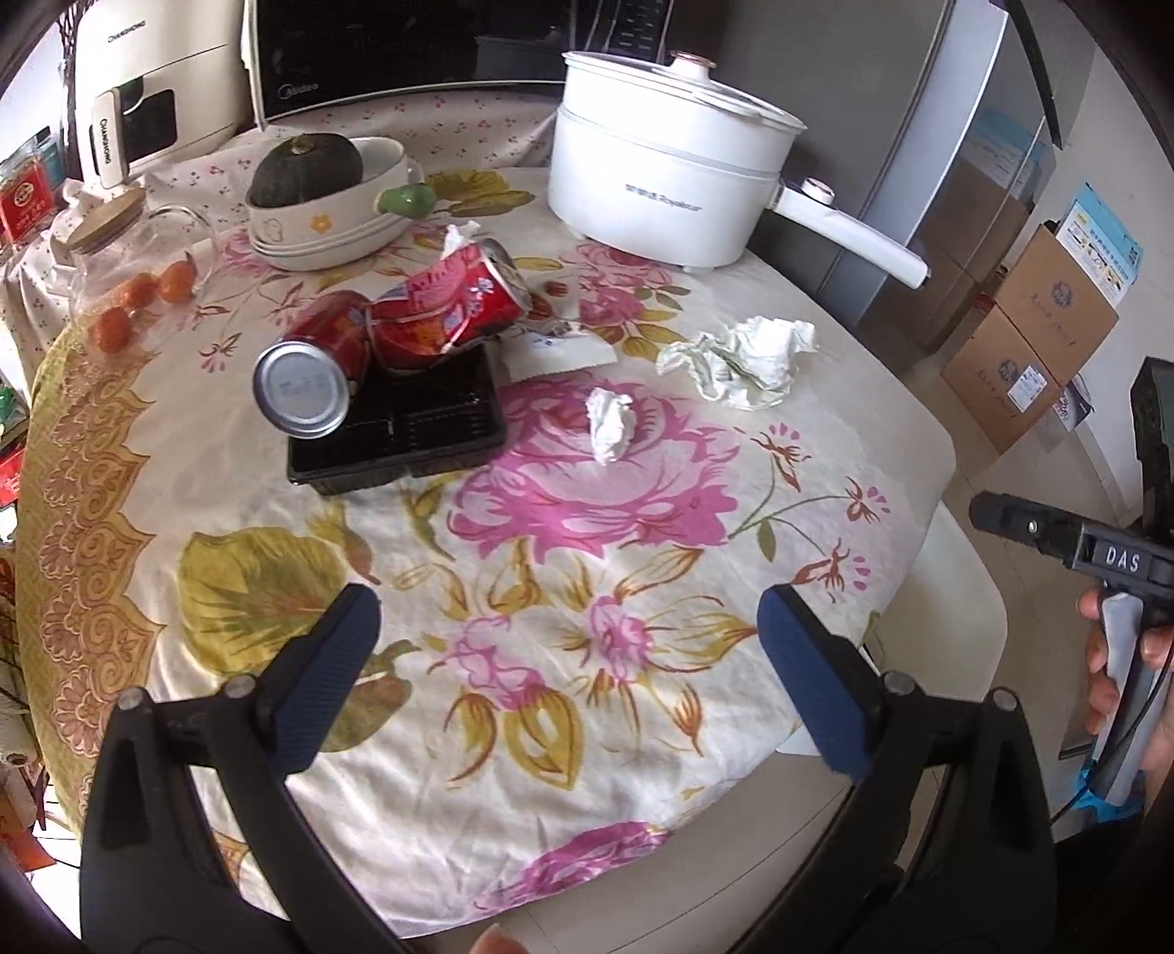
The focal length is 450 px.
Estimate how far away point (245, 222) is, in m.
0.348
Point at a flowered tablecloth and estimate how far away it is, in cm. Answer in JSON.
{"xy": [588, 735], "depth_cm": 17.6}
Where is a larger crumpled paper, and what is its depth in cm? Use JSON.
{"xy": [742, 354], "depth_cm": 26.8}
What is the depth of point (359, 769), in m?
0.148
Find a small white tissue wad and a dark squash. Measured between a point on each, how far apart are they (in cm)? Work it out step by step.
Small white tissue wad: at (612, 425), depth ≈ 23.5 cm
Dark squash: at (304, 172), depth ≈ 25.3 cm
Difference across the image ≈ 30.9 cm
Depth difference = 25.3 - 23.5 = 1.8 cm
Total distance = √(difference across the image² + depth difference²) = √(30.9² + 1.8²) = 31.0 cm
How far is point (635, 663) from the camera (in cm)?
19.5
